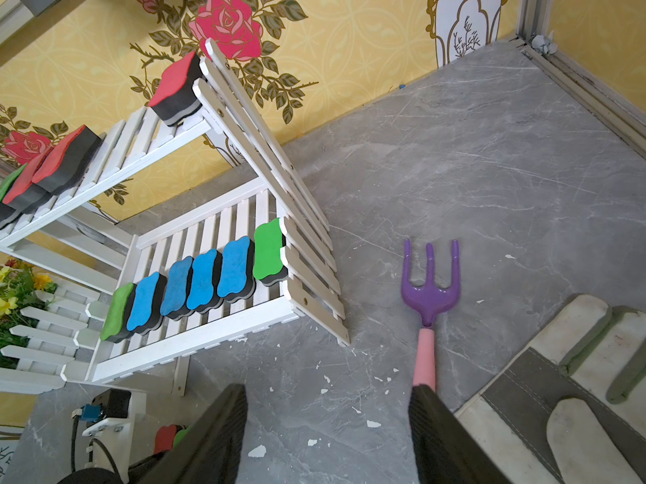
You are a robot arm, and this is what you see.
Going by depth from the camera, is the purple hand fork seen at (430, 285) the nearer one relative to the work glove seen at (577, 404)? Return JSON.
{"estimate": false}
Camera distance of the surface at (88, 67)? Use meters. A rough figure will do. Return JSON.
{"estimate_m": 0.54}
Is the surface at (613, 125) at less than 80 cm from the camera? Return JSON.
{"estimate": true}
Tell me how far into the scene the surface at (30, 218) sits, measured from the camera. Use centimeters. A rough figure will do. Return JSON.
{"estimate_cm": 27}
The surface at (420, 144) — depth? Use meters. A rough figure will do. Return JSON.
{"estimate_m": 0.50}
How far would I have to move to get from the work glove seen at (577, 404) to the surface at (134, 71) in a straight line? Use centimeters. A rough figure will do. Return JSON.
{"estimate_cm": 83}
